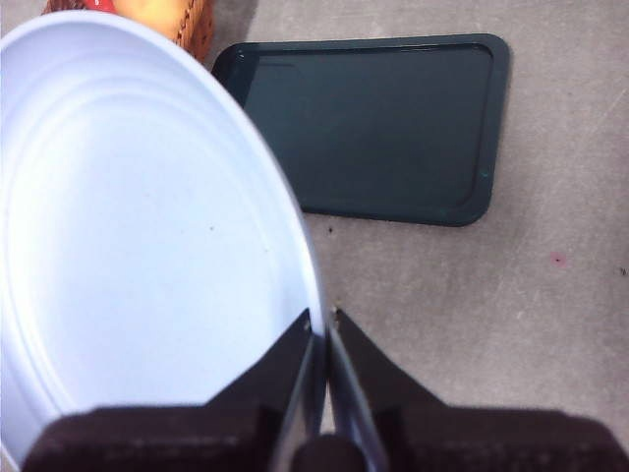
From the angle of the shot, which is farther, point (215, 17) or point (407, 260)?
point (215, 17)

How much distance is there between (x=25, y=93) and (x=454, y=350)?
0.885 feet

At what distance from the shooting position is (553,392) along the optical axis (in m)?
0.270

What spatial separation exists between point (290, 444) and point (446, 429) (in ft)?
0.130

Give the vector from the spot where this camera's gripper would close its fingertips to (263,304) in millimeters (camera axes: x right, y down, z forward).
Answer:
(-21, -5, 31)

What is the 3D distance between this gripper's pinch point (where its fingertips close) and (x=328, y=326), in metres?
0.009

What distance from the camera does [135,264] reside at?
0.178 meters

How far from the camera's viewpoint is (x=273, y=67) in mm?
421

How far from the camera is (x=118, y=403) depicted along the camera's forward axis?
18.8 cm

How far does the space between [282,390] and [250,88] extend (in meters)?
0.380

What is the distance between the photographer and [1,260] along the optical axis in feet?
0.645

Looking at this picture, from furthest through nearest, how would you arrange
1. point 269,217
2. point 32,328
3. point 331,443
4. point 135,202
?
point 32,328
point 135,202
point 269,217
point 331,443

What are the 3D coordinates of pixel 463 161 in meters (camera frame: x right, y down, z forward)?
(0.105, -0.054, 0.331)

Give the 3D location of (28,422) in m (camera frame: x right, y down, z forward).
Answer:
(-0.127, 0.081, 0.192)

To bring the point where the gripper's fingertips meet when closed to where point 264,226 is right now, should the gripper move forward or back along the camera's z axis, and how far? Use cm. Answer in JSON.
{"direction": "forward", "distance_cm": 2.5}

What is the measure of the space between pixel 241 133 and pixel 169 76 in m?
0.041

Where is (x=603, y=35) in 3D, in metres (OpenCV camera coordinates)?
(0.214, -0.151, 0.336)

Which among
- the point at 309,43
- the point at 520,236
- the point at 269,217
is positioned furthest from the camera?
the point at 309,43

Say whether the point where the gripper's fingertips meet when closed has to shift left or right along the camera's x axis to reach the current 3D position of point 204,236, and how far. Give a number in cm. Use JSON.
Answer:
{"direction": "left", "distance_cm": 4.4}

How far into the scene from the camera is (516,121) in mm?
334

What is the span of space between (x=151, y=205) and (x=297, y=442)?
0.110 metres

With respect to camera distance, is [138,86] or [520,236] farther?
[520,236]

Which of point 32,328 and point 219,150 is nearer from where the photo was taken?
point 219,150

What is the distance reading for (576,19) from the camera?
347 millimetres

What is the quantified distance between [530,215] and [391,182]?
3.96 inches

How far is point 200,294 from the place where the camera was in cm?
16.6

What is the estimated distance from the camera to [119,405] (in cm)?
19.2
